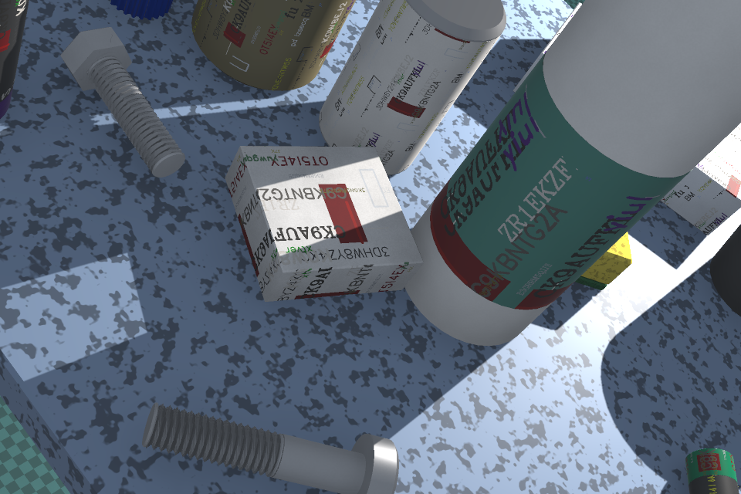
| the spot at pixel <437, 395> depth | 0.49 m |
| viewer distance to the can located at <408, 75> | 0.50 m |
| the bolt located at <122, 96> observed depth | 0.49 m |
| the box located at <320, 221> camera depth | 0.49 m |
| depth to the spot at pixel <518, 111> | 0.44 m |
